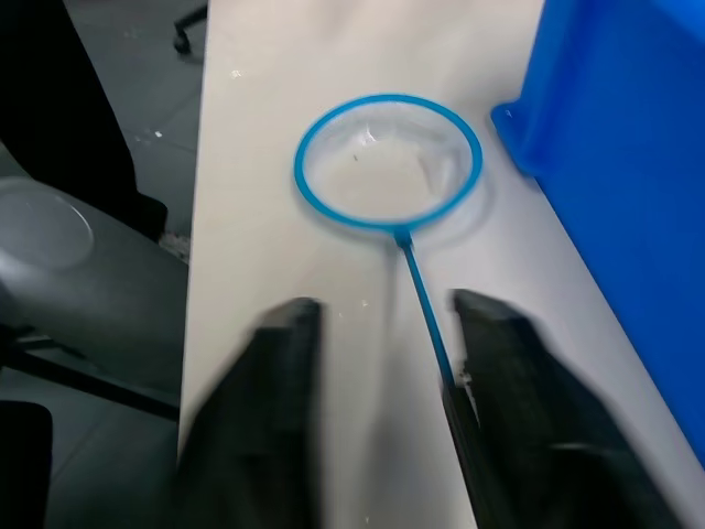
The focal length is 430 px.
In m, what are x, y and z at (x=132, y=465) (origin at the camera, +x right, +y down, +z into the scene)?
(-0.384, 0.354, 0.742)

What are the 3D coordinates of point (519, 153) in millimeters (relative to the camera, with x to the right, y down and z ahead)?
(64, -42, 165)

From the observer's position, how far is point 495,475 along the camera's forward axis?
6.6cm

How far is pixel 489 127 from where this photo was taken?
18.3cm

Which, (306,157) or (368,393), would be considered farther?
(306,157)

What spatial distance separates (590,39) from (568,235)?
6.4 centimetres

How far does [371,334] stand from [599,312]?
0.074m

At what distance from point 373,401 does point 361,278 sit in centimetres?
4.4

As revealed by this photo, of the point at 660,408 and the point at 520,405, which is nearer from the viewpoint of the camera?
the point at 520,405

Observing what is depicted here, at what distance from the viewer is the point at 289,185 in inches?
6.95

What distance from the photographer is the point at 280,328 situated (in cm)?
7.7

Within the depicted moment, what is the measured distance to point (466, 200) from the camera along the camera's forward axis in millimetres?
164

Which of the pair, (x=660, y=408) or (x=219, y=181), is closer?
(x=660, y=408)

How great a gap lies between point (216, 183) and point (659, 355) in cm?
16.5

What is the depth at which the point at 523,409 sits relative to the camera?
6.6cm

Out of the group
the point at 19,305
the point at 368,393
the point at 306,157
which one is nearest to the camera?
the point at 368,393

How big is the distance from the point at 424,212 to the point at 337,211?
0.108ft

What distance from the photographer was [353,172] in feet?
0.585

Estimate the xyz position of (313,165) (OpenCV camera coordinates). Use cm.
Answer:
(-1.6, -4.0, 17.7)

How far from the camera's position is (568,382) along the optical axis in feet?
0.218

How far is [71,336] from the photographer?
282 mm

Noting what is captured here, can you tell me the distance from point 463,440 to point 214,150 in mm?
162

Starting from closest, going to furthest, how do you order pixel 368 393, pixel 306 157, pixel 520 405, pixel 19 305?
pixel 520 405, pixel 368 393, pixel 306 157, pixel 19 305
